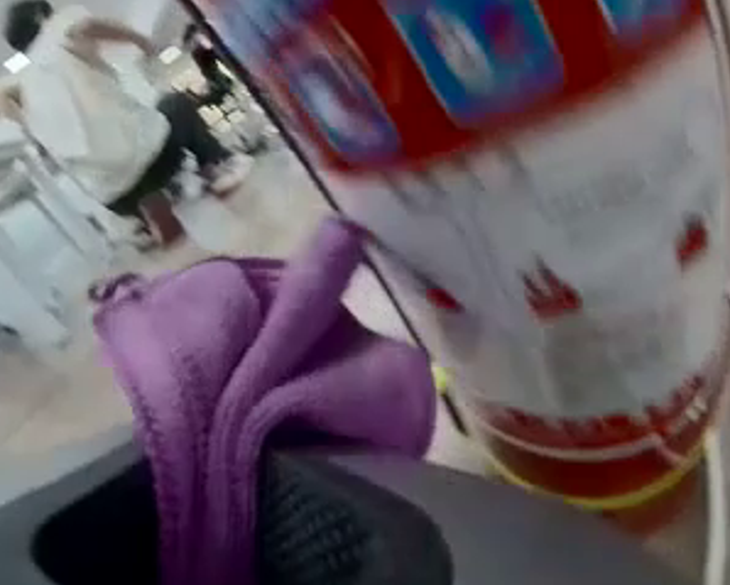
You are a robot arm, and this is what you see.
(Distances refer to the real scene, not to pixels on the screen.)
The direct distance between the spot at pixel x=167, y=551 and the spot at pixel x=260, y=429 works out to 1.7 inches.
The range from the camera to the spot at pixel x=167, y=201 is 43.2 inches.
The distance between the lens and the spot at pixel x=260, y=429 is 3.8 inches.
